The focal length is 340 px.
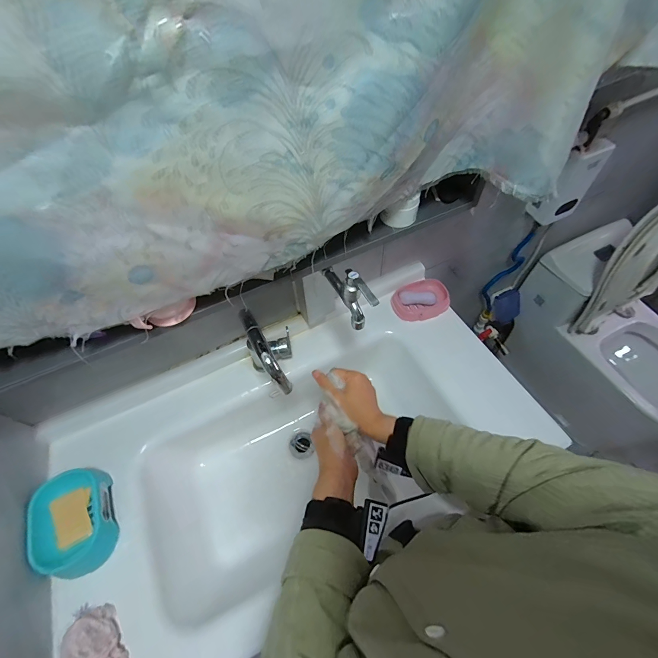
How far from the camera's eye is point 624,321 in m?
1.161

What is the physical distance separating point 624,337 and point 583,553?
4.506ft

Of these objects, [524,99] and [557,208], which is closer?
[524,99]

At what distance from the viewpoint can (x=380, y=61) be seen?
0.986 ft

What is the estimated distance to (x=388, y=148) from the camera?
14.20 inches

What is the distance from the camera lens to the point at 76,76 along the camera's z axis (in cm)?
23.1

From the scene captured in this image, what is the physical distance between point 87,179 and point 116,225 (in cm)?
4.3

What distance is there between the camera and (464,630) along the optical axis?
0.843ft

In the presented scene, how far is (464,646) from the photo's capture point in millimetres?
242

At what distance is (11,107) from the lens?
22.8 cm

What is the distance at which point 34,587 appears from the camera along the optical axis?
1.711 feet

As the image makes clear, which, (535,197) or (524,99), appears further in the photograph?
(535,197)

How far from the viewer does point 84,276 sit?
0.330m

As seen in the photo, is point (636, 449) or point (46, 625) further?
point (636, 449)

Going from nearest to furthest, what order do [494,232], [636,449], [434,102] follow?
[434,102] < [494,232] < [636,449]

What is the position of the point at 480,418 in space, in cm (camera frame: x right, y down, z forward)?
(30.7, 18.2, 68.6)

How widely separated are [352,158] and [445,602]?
1.404ft

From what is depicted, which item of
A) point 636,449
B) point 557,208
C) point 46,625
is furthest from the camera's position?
point 636,449

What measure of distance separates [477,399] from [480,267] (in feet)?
1.963

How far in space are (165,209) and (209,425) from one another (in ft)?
1.781

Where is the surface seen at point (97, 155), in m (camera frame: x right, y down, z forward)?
(-0.188, -0.140, 0.274)

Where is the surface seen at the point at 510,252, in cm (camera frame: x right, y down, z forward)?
(58.2, -24.4, 108.1)

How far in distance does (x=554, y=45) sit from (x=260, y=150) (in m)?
0.318
